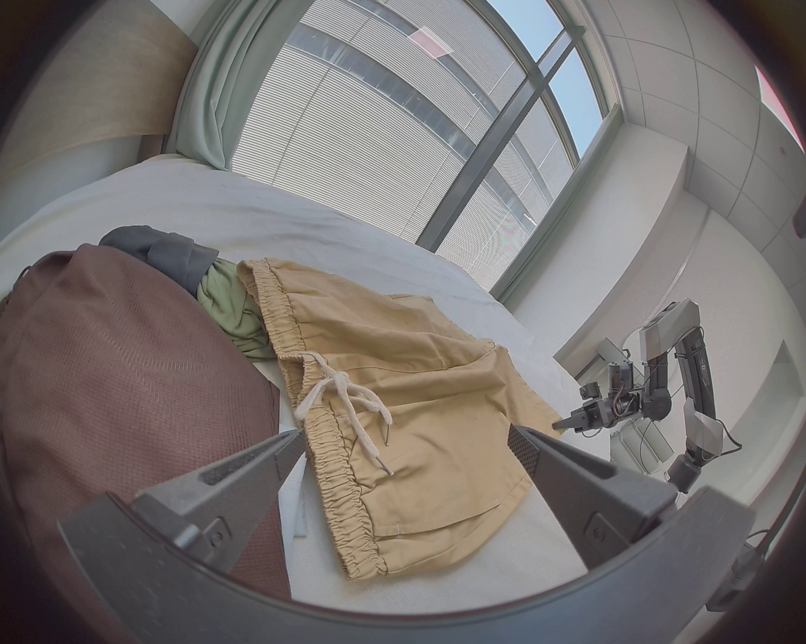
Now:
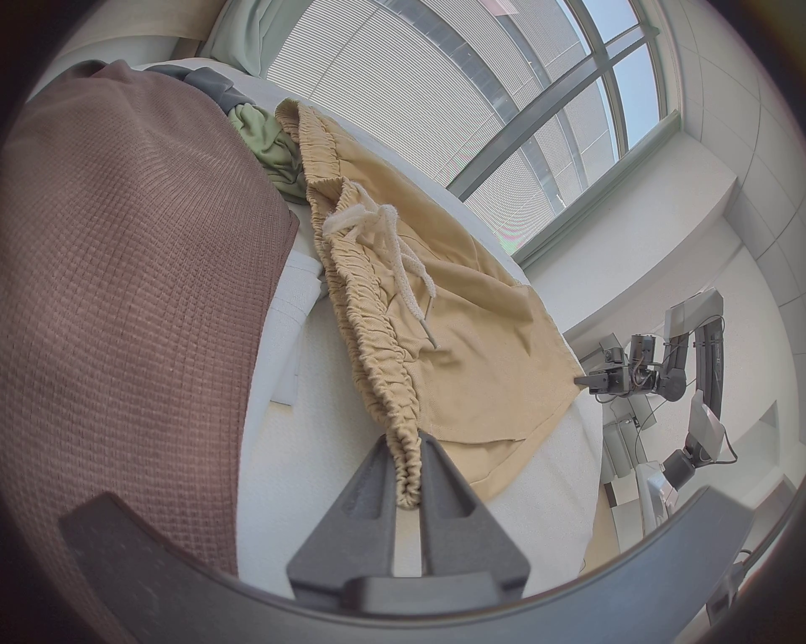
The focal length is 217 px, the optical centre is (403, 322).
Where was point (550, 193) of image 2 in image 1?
[518, 213]
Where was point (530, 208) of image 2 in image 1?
[503, 235]
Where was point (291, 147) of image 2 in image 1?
[257, 313]
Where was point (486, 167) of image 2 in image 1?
[452, 208]
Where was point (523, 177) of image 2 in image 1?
[490, 204]
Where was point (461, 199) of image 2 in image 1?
[434, 248]
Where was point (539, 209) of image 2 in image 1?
[512, 231]
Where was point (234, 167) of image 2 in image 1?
[219, 373]
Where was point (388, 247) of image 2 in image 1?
[345, 407]
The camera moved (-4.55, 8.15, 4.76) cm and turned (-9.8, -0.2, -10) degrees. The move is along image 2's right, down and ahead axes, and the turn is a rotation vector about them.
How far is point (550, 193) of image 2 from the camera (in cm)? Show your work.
Same point in image 1: (518, 213)
Lens distortion: too large to triangulate
Estimated depth ≈ 144.6 cm
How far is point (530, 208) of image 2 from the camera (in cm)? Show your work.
Same point in image 1: (503, 235)
Lens distortion: too large to triangulate
Estimated depth ≈ 154.4 cm
